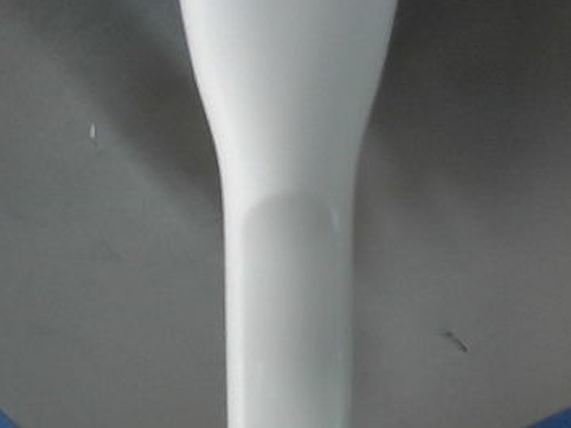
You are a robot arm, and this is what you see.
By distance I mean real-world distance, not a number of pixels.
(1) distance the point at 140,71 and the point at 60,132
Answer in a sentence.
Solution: The distance of the point at 140,71 from the point at 60,132 is about 0.03 m.
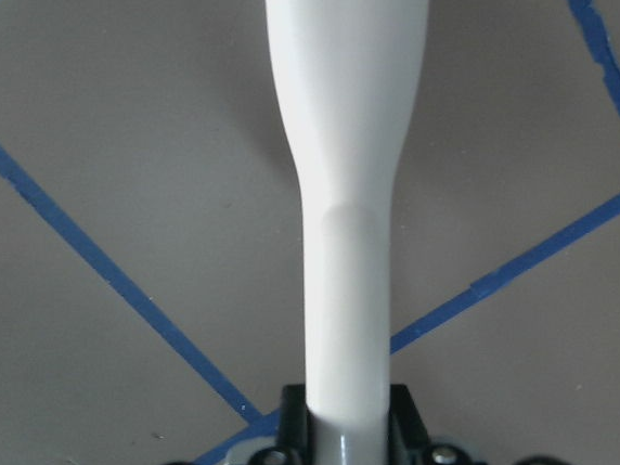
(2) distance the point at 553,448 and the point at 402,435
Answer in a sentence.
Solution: The distance of the point at 553,448 from the point at 402,435 is about 0.22 m.
